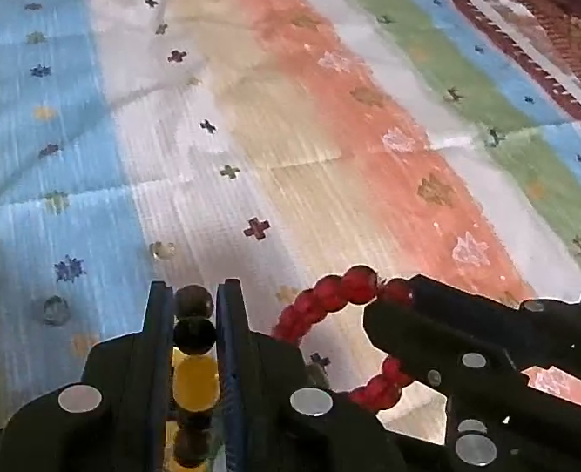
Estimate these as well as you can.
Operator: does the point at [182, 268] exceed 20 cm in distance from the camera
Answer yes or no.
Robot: yes
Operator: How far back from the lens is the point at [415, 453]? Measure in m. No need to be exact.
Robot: 0.08 m
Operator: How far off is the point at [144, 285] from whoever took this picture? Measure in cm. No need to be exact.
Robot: 36 cm
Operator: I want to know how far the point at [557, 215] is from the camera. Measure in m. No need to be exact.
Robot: 0.52 m
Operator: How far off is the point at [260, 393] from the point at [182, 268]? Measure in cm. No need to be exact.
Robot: 29 cm
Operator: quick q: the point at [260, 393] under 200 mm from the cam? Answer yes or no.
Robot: yes
